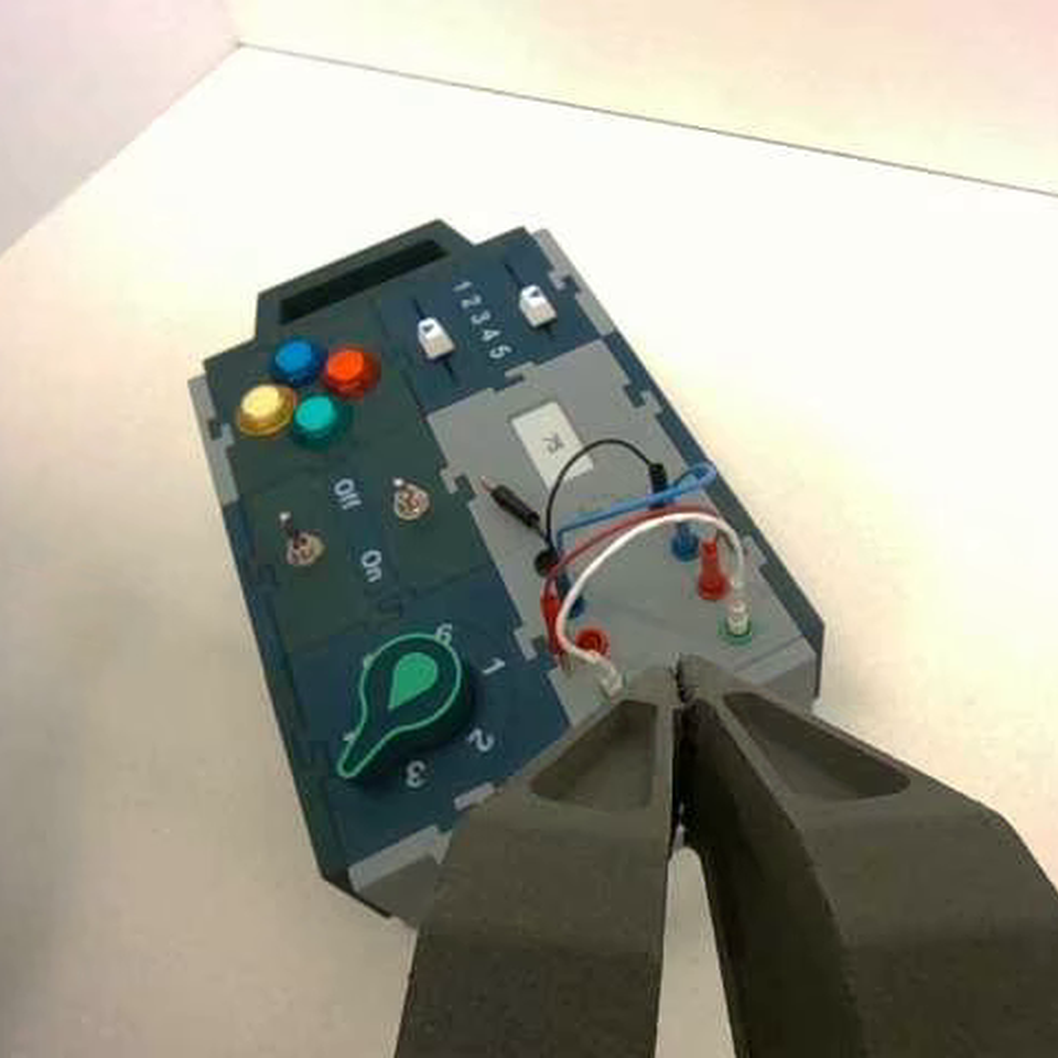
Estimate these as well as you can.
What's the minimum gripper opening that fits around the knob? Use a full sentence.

The knob has a width of 5.1 centimetres.

